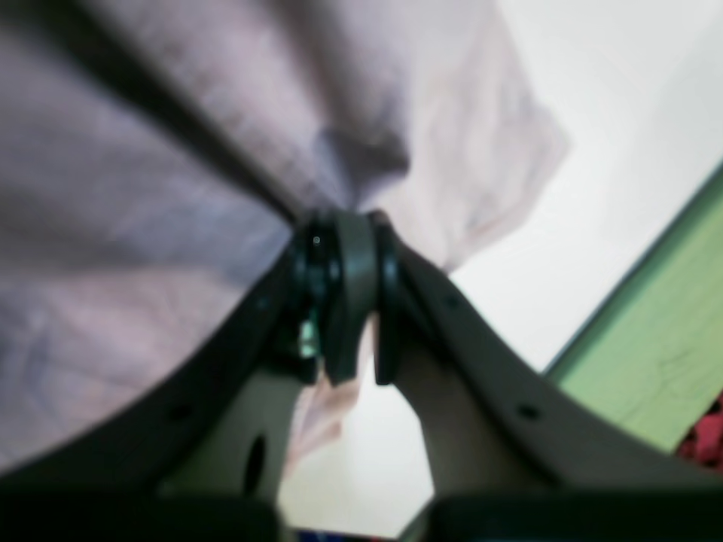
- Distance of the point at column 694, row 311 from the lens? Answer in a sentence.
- The camera is separated from the point at column 694, row 311 by 32.0 centimeters.
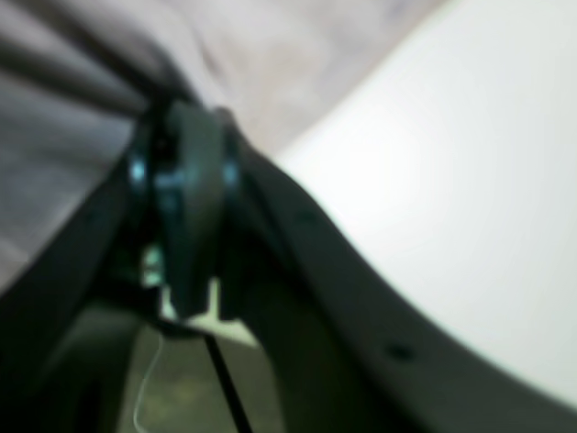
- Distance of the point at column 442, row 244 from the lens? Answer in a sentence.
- The camera is separated from the point at column 442, row 244 by 20.2 centimeters.
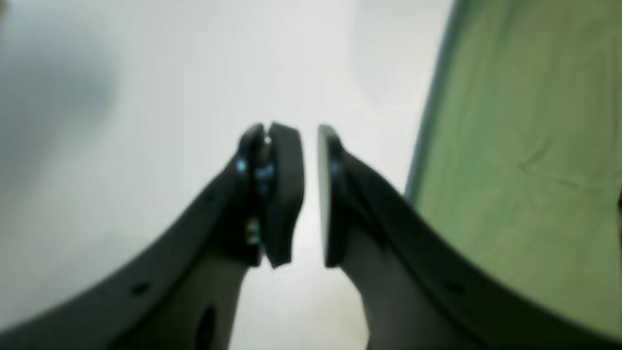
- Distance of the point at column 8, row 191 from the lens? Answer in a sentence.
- The camera is separated from the point at column 8, row 191 by 15.6 centimeters.
